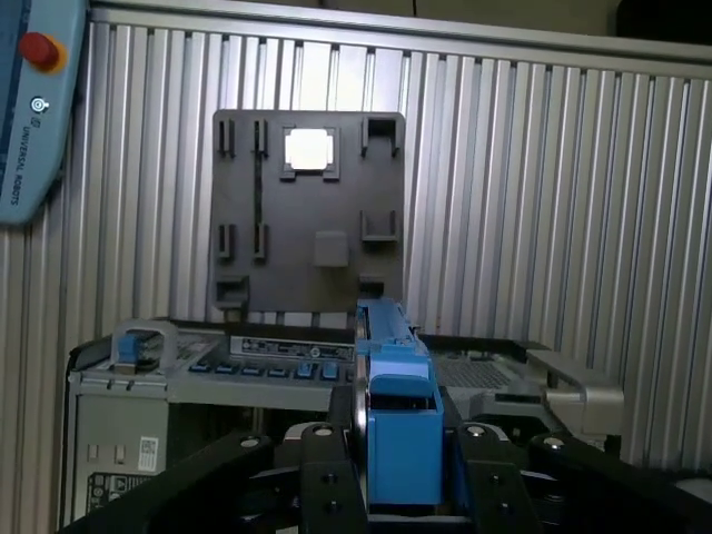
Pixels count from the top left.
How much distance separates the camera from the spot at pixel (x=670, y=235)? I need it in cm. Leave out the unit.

50.0

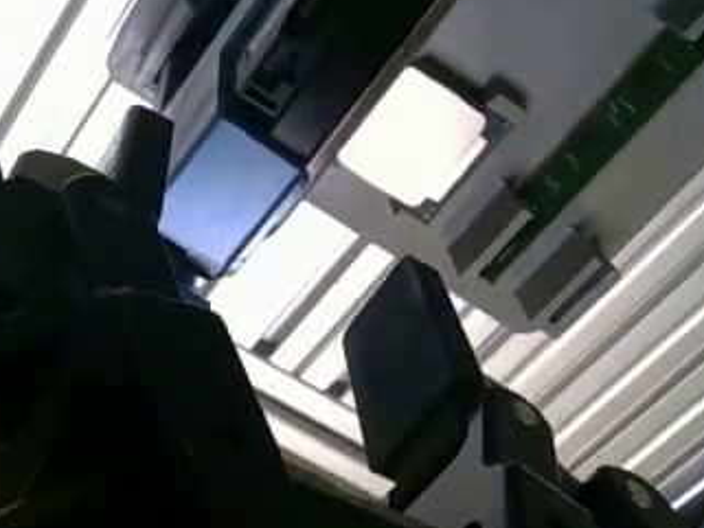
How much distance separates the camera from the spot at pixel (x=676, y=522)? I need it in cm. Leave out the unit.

11.5

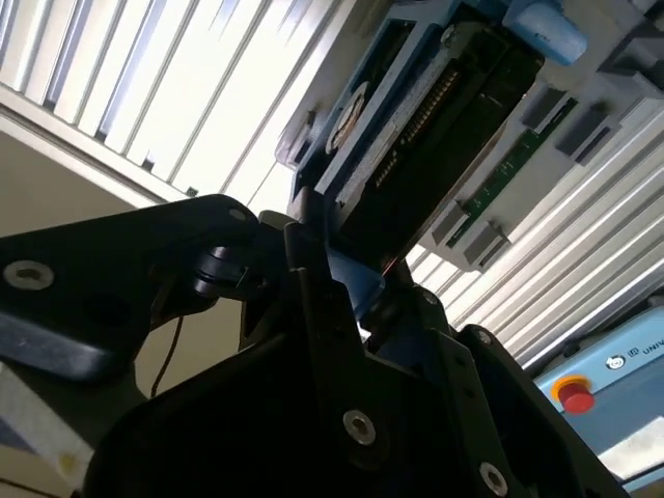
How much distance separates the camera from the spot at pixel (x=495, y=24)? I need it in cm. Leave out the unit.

11.4

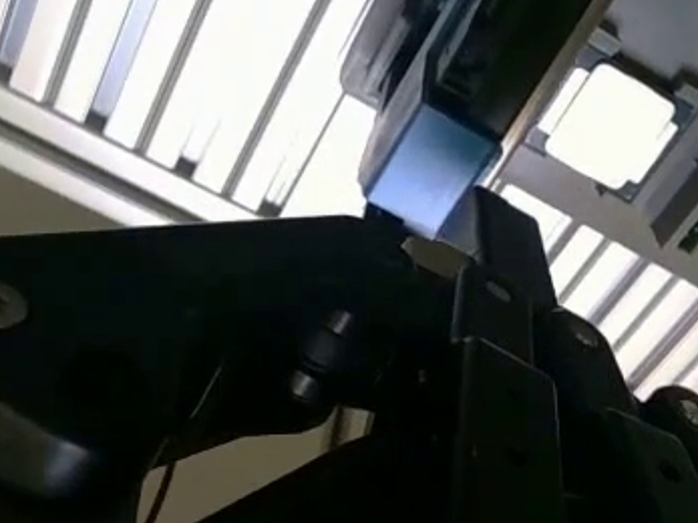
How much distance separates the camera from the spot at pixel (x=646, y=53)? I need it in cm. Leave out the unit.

29.5

